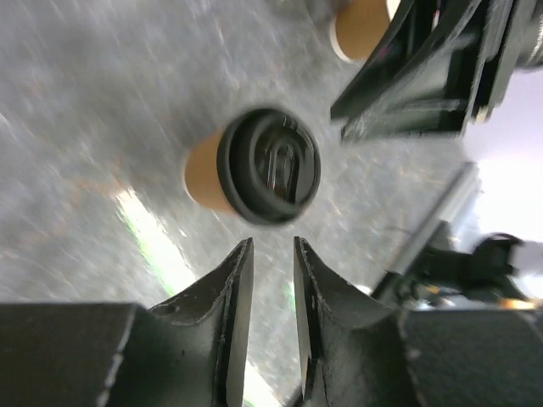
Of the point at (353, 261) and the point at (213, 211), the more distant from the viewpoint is the point at (353, 261).
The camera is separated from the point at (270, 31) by 35.8 centimetres.
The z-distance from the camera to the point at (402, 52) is 23.6 centimetres.
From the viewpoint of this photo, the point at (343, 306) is 7.6 centimetres away.
